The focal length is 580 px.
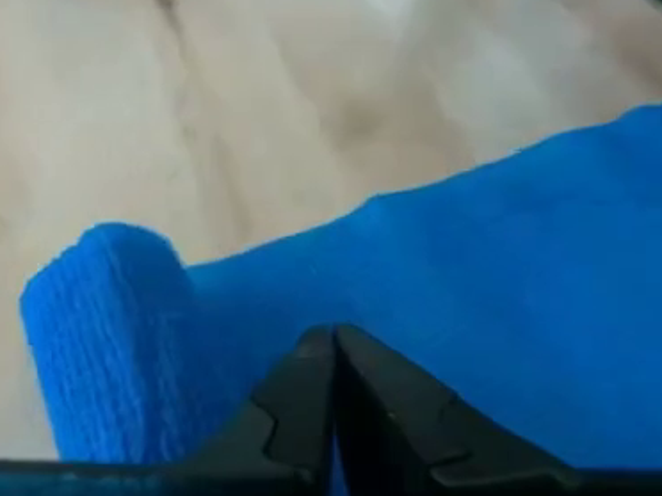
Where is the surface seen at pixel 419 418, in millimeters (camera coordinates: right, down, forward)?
(10, 20, 69)

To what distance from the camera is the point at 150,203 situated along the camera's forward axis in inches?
5.62

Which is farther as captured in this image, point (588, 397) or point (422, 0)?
point (422, 0)

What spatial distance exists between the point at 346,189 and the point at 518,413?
0.070 meters

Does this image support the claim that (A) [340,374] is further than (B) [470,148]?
No

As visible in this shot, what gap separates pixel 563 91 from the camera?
0.206 m

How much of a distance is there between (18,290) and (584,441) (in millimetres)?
127

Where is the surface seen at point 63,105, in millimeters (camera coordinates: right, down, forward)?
(-76, -41, 157)

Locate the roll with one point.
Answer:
(109, 351)

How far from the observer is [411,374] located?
3.24 inches

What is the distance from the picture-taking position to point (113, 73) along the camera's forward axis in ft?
0.551

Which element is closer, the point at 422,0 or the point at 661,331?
the point at 661,331

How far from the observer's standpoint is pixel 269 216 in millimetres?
148

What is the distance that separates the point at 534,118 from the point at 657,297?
69mm

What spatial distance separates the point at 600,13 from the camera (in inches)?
9.59

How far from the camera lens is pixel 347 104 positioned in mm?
181

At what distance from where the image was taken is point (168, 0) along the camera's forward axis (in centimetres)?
19.5
